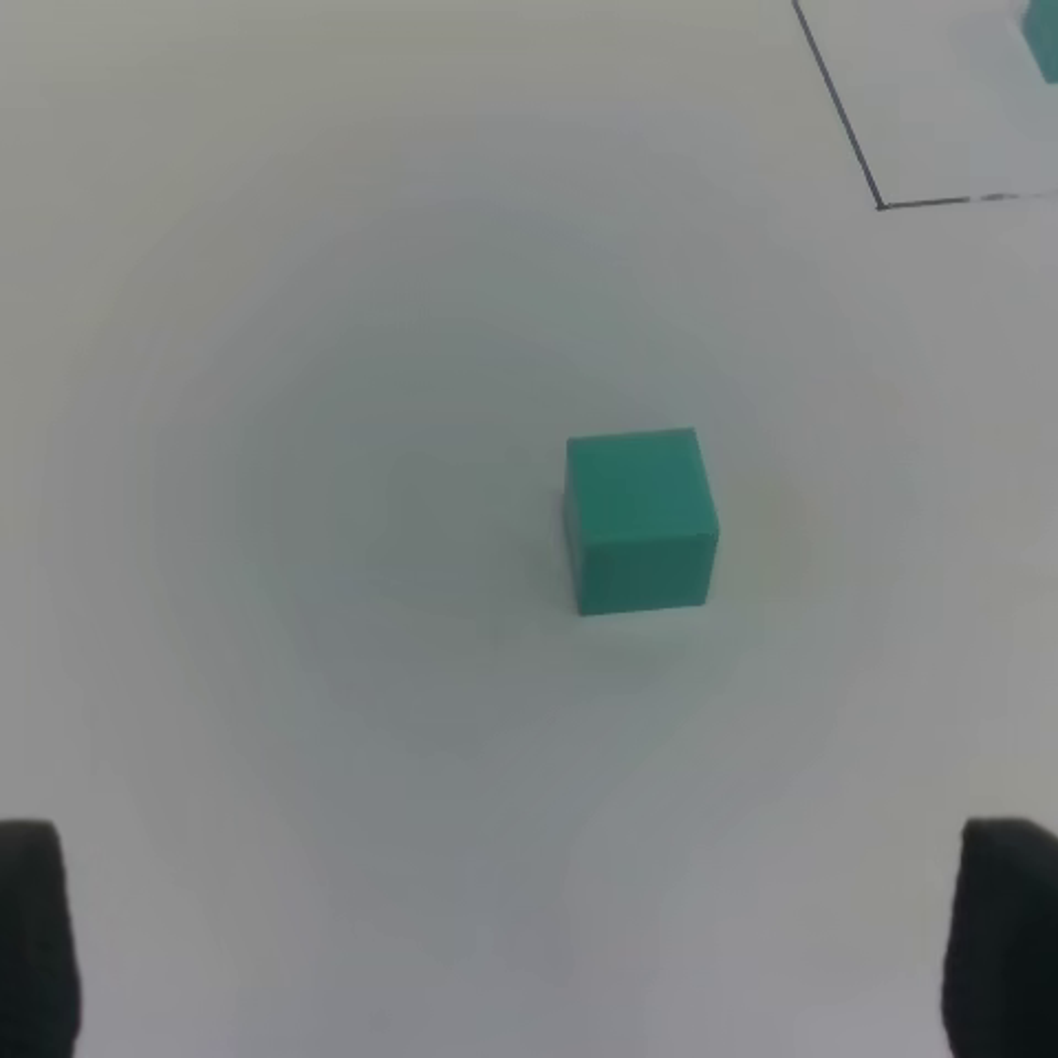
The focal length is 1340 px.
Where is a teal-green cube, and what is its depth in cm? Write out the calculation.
Position in the image: (642, 516)
Edges: (633, 432), (649, 610)
Size in the image = sqrt((649 - 633)**2 + (610 - 432)**2) = 179 px
True size ~ 5.6 cm
Depth = focal length * true size / size in the image = 1340 * 5.6 / 179 = 41.9 cm
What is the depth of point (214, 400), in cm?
47.9
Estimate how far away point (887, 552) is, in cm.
43.6
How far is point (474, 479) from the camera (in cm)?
45.7
